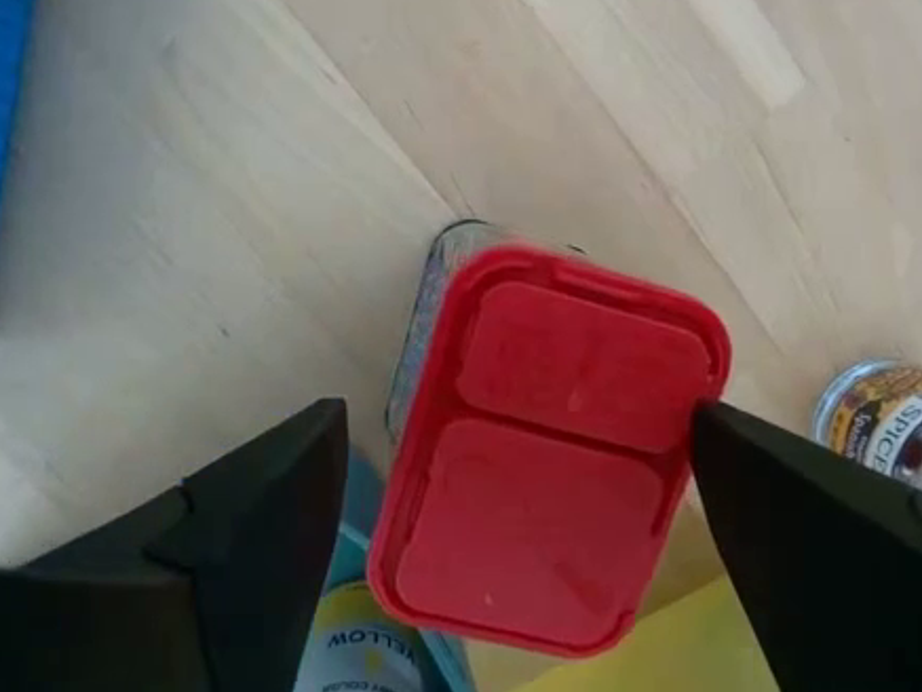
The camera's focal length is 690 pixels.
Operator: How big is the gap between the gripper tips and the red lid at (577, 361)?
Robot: 1.4 cm
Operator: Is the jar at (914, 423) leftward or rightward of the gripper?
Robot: right
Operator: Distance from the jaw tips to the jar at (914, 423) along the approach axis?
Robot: 4.7 cm
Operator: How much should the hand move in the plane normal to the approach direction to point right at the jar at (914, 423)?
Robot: right: 9.6 cm, down: 2.4 cm
